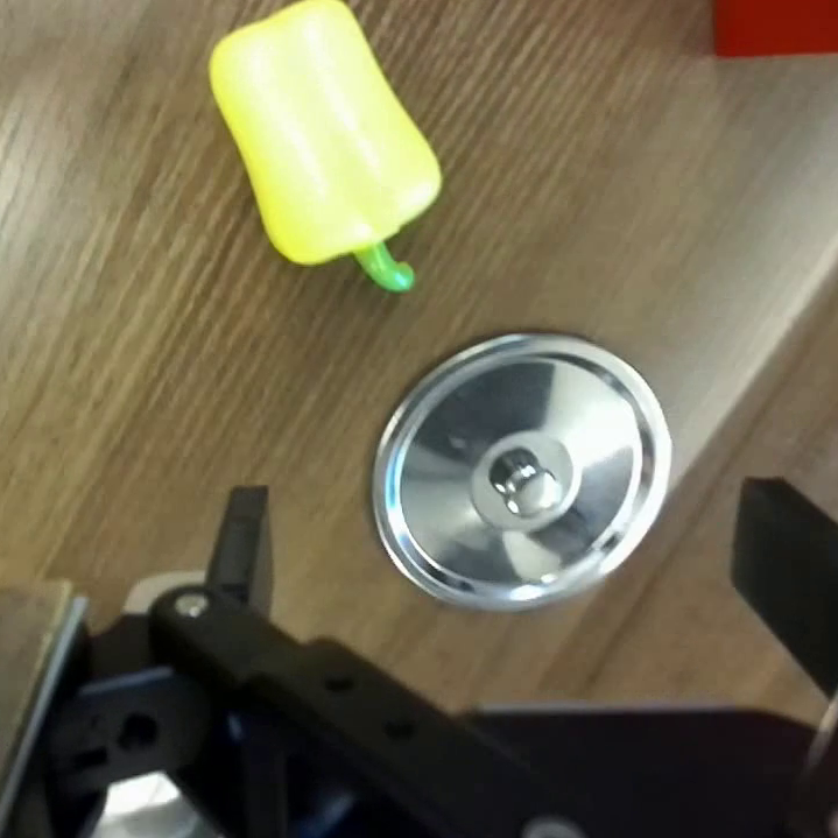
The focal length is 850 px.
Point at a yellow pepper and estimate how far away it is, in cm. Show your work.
Position in the image: (324, 135)
Edges: (253, 191), (412, 119)
Apparent span = sqrt((412 - 253)**2 + (191 - 119)**2) = 175 px
Physical span ~ 4.6 cm
Depth = focal length * physical span / apparent span = 850 * 4.6 / 175 = 22.3 cm
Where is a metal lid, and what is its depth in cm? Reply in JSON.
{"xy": [523, 472], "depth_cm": 29.6}
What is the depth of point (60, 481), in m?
0.279
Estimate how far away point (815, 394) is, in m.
0.302
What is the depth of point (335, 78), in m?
0.217
